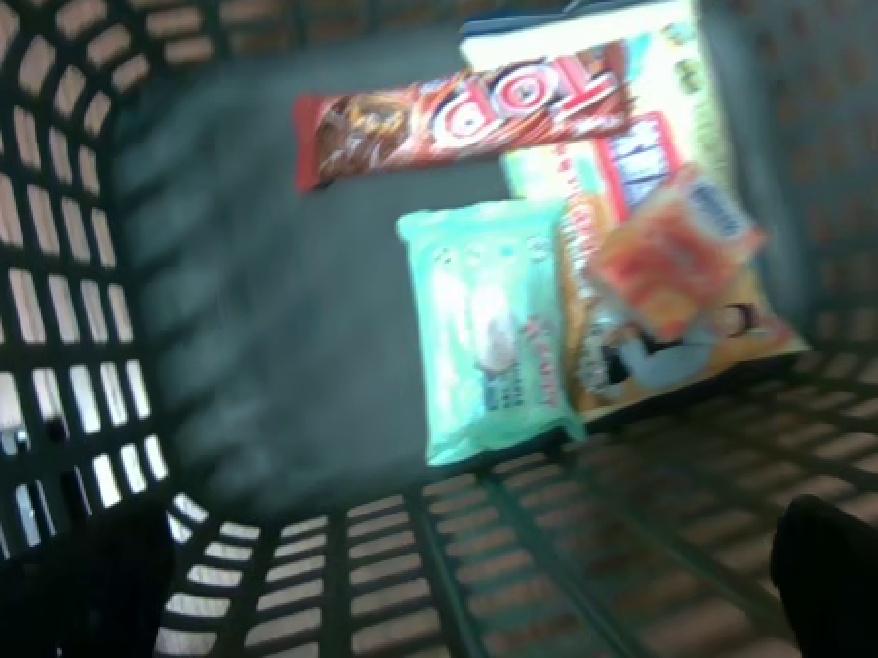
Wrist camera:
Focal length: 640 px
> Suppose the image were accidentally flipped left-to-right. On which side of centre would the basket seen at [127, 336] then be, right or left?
right
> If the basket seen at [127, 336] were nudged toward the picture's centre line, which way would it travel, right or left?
right
